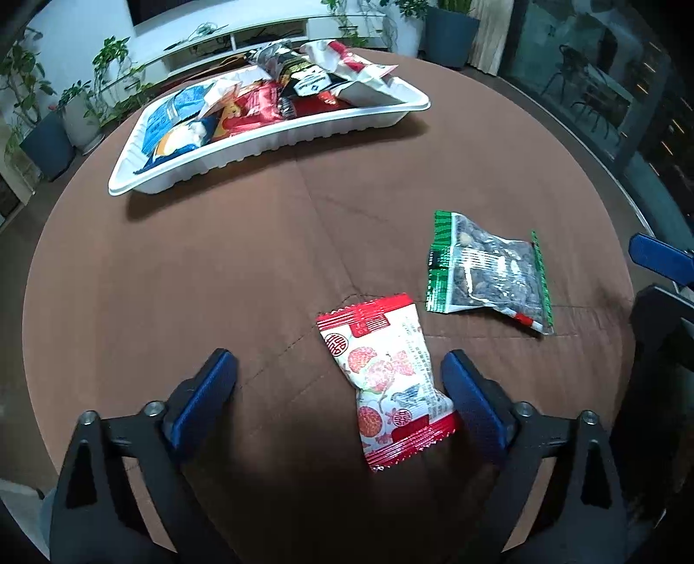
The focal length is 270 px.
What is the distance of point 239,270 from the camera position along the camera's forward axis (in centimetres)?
16.4

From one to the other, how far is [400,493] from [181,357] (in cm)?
14.3

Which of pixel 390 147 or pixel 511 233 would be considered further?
pixel 390 147

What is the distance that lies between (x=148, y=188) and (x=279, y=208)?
0.121 metres

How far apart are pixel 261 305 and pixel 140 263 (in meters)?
0.113

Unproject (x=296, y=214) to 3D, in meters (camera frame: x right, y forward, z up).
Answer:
(-0.030, 0.186, 0.044)

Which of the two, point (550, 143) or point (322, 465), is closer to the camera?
point (322, 465)

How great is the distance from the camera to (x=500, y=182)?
21.3 cm

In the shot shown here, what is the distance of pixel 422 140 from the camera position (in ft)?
0.776

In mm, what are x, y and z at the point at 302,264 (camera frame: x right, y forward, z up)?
(-22, 167, 8)

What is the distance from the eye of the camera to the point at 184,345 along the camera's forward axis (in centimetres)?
14.0

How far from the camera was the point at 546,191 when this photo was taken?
0.693 feet

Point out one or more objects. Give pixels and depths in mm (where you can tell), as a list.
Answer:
- brown round table (195,282): 160 mm
- red-and-white snack packet (385,382)
- white tray (269,147)

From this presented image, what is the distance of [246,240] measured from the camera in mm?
175

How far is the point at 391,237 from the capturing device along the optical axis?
0.177m

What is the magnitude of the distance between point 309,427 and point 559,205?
0.299 m

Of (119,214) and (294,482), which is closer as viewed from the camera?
(294,482)

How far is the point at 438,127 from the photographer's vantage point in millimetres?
253
